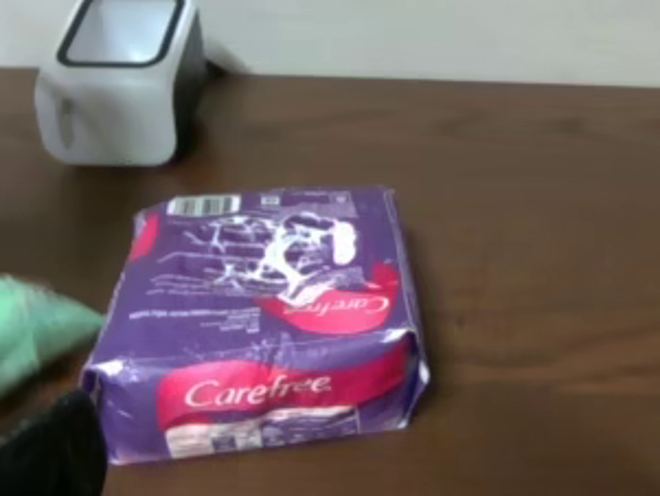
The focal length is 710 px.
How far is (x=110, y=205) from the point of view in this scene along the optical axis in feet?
1.509

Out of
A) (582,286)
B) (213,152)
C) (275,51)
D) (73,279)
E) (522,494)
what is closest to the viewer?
(522,494)

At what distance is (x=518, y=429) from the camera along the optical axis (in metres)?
0.296

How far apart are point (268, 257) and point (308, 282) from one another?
0.89 inches

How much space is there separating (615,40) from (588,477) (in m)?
0.398

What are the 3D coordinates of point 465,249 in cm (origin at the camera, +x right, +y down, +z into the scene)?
(7.8, 0.1, 39.8)

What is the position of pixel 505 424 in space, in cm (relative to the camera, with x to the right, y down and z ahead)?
(7.4, 7.4, 29.8)

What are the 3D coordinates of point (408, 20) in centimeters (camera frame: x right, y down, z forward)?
(6.4, -18.5, 56.4)

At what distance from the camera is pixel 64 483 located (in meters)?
0.095

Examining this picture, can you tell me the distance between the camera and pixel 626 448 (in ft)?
0.926

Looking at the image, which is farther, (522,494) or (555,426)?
(555,426)

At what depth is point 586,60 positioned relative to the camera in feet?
1.834

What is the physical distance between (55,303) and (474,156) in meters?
0.278

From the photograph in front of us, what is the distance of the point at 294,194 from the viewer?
1.153ft

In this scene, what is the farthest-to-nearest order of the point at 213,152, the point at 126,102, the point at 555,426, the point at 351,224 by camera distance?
the point at 213,152 → the point at 126,102 → the point at 351,224 → the point at 555,426

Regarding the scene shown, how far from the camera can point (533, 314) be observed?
0.351m

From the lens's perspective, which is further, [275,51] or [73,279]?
[275,51]

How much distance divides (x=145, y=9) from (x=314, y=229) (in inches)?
10.53

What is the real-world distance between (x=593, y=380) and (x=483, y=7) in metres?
0.345

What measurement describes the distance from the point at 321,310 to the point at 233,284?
39mm

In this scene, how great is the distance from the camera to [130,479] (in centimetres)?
29.6

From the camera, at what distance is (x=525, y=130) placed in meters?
0.511

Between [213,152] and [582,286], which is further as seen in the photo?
[213,152]
